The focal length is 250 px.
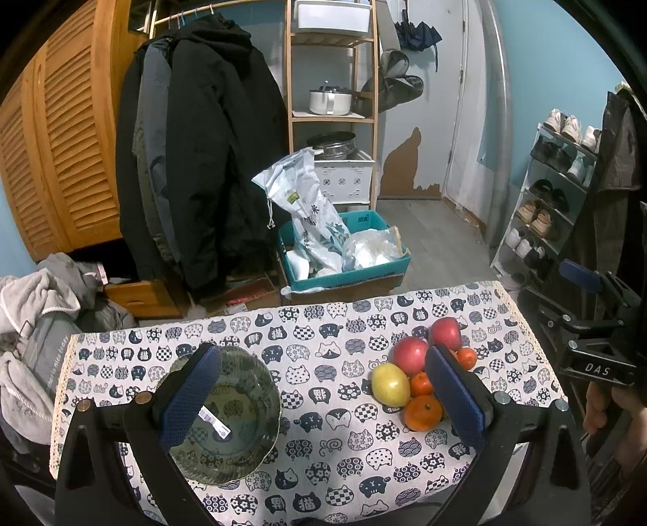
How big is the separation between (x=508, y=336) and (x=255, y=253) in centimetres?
73.4

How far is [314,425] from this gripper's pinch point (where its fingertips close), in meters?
0.28

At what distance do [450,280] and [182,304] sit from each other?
4.068 ft

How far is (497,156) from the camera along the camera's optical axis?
3.725 feet

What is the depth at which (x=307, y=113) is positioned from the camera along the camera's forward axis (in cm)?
72.2

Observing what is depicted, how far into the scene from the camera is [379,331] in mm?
482

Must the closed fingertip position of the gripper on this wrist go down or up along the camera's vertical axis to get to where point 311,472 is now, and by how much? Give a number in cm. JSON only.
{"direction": "down", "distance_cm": 24.5}

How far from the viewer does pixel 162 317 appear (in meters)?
0.88

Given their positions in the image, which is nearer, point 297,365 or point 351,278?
point 297,365

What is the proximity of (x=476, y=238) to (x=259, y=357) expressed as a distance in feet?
5.22

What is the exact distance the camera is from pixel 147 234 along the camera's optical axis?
0.55 metres

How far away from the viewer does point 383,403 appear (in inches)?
14.69

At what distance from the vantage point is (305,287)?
0.62m

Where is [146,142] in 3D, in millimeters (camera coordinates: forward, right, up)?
(414, -413, 307)

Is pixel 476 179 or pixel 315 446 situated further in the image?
pixel 476 179

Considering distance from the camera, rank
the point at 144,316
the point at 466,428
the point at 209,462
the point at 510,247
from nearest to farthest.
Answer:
the point at 466,428
the point at 209,462
the point at 144,316
the point at 510,247

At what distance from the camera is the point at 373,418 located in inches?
13.89

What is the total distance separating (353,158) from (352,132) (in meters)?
0.13

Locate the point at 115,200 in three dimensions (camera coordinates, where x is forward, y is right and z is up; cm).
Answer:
(52.8, -62.1, 21.9)

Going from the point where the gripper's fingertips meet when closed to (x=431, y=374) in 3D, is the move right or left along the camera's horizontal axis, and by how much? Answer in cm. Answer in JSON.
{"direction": "right", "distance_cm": 5.3}

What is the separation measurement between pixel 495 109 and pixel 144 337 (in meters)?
2.06

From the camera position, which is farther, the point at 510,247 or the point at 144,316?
the point at 510,247

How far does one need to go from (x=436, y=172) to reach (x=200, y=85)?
1778 mm

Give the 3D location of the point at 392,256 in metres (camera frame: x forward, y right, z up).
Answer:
(0.689, 0.200, 0.047)

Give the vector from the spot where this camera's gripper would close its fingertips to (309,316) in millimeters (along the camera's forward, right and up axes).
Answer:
(358, -25, -51)

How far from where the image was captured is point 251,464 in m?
0.28

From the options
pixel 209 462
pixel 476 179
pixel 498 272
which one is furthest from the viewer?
pixel 476 179
